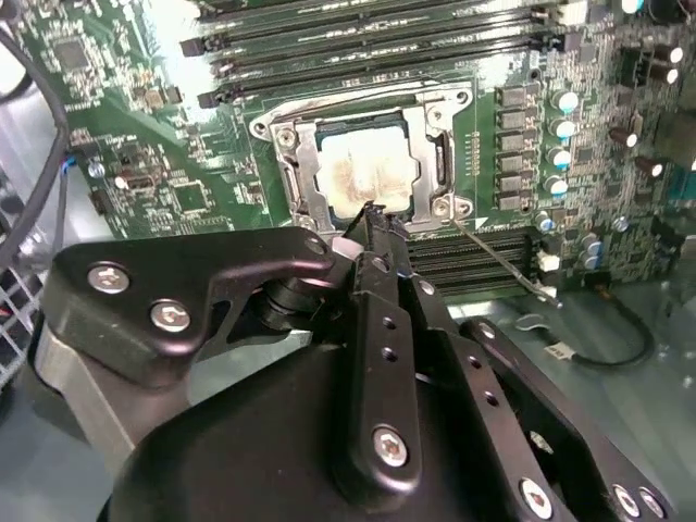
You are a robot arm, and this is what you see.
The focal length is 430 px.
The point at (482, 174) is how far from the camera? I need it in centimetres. 21.3 centimetres.
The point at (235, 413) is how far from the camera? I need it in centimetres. 6.3 centimetres.
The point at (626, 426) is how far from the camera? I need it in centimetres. 18.0 centimetres.
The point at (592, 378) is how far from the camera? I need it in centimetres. 20.3 centimetres.
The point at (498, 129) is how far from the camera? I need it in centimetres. 20.1 centimetres.
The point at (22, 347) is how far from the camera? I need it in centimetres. 24.2 centimetres.
